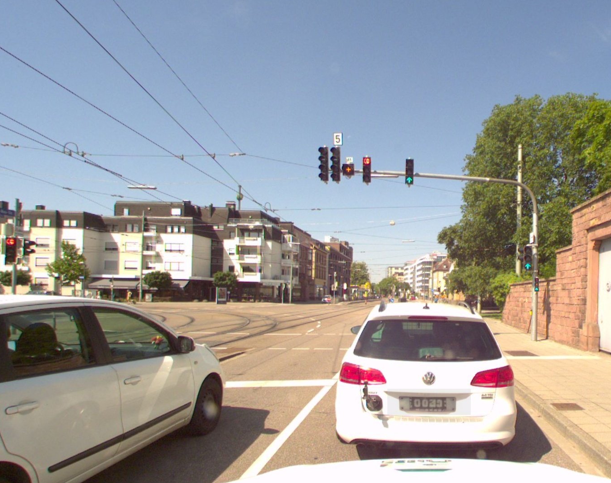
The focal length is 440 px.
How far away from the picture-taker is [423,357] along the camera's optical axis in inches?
137

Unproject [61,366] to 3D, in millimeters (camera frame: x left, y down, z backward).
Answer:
(1701, 917, -3591)

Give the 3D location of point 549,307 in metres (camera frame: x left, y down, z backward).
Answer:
(-8.27, 2.14, -13.32)

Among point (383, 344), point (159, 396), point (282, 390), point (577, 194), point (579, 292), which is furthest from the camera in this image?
point (577, 194)

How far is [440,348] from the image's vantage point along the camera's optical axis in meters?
3.68

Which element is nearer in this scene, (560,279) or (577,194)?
(560,279)

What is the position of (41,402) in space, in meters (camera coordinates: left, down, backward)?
(1.55, 0.98, -3.02)

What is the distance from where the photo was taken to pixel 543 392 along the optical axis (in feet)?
18.1

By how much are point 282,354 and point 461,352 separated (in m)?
8.17

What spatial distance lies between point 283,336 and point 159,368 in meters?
12.4

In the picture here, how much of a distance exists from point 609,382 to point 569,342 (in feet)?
19.4

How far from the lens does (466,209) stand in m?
27.9

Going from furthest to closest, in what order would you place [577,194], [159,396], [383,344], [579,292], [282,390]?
[577,194] → [579,292] → [282,390] → [159,396] → [383,344]

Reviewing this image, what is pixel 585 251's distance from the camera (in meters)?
10.3

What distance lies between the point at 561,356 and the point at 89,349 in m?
9.38

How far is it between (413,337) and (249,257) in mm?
70289

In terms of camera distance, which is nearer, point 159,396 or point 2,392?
point 2,392

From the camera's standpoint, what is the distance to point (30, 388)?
301cm

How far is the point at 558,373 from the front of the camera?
691cm

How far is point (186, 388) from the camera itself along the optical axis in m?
4.58

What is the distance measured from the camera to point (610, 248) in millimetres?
9416

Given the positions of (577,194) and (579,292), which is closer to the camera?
(579,292)

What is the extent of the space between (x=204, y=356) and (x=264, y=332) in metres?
13.3
